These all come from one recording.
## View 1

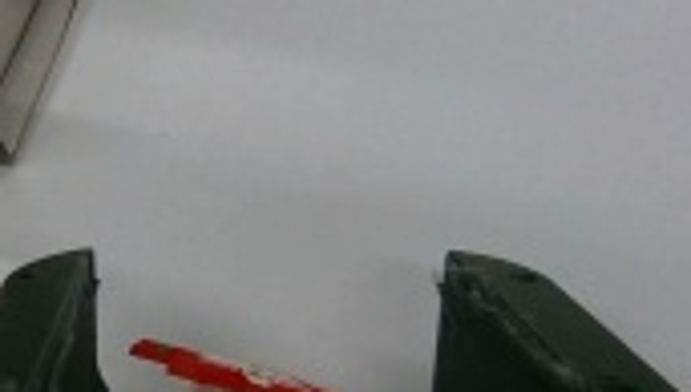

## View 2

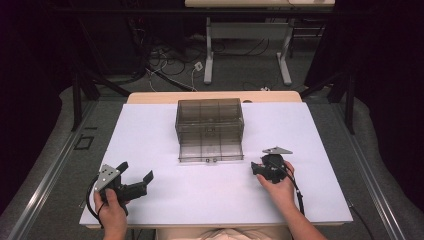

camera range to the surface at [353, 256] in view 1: 12 cm
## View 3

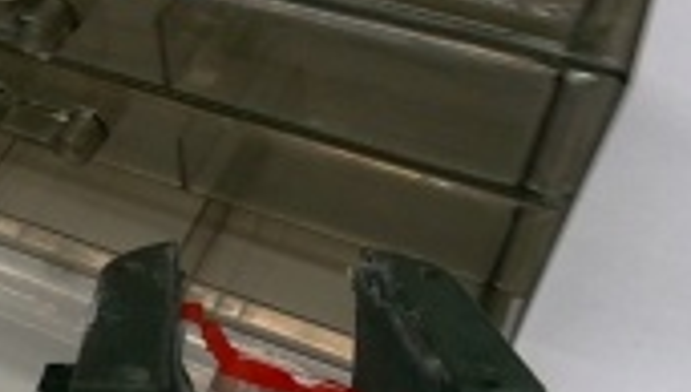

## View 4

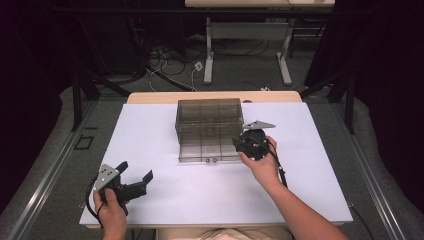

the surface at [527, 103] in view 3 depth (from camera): 15 cm
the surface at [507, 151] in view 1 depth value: 13 cm
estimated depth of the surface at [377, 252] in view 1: 12 cm
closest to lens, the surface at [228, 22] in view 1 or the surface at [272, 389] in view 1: the surface at [272, 389] in view 1
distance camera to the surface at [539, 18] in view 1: 15 cm
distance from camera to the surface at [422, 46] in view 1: 15 cm
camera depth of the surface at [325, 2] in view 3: 15 cm
